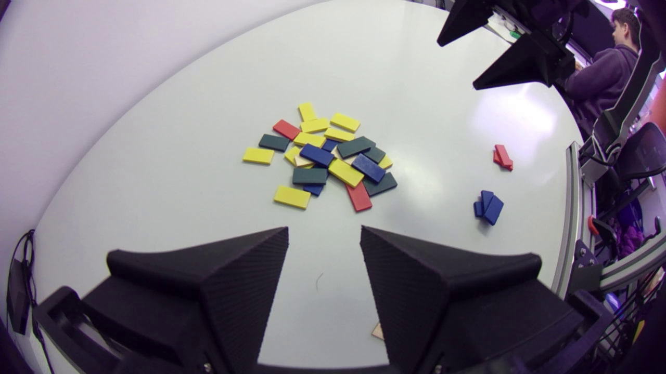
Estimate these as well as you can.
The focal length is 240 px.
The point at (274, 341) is 0cm above the table.
